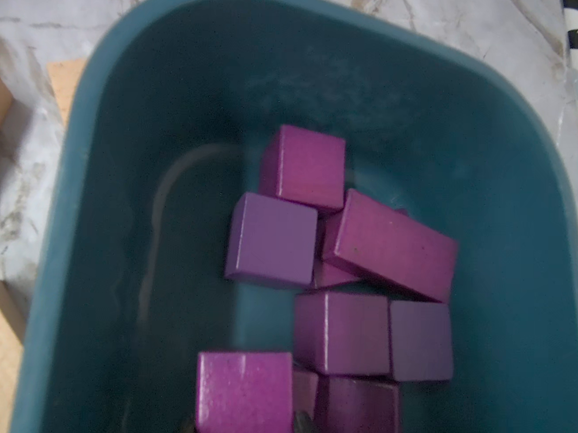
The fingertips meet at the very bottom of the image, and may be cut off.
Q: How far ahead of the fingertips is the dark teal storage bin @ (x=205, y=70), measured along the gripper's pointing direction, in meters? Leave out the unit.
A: 0.052
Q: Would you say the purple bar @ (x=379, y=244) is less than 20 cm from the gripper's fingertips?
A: yep
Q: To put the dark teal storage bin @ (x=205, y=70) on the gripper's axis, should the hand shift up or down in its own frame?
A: up
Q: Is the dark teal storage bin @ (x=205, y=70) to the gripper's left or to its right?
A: left
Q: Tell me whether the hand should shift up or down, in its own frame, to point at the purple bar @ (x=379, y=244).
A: up
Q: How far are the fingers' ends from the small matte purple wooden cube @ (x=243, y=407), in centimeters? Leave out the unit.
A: 1.4
